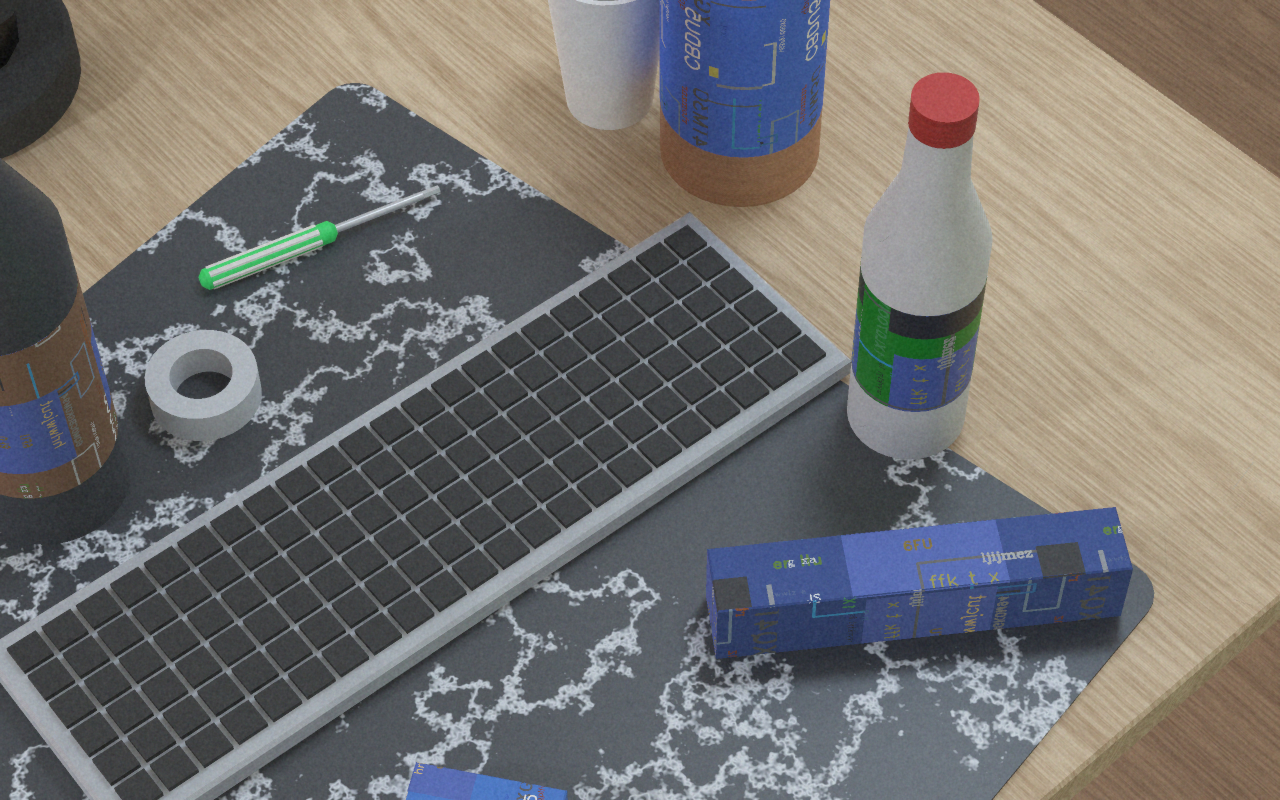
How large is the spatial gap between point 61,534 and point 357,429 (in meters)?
0.153

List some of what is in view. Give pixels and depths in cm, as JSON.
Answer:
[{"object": "box", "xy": [916, 582], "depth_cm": 122.0}]

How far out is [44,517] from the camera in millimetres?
1268

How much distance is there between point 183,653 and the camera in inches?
48.47

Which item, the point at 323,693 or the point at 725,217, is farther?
the point at 725,217

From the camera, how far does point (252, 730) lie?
1.204 meters

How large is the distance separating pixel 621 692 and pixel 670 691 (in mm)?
23

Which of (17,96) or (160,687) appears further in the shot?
(17,96)

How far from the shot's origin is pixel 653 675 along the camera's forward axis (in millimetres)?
1240

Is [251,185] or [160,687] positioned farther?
[251,185]

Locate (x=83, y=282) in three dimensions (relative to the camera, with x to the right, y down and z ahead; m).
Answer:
(-0.295, -0.062, 1.390)

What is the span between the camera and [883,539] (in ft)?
4.050

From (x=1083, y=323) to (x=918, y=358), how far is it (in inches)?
6.19

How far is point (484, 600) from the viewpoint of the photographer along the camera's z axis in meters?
1.250

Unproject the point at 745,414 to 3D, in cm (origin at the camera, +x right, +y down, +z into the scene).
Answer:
(5.3, 0.7, 131.4)

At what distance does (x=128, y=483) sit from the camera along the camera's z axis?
130.5cm

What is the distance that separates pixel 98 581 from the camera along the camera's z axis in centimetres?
125.7

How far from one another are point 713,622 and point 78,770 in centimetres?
30.1
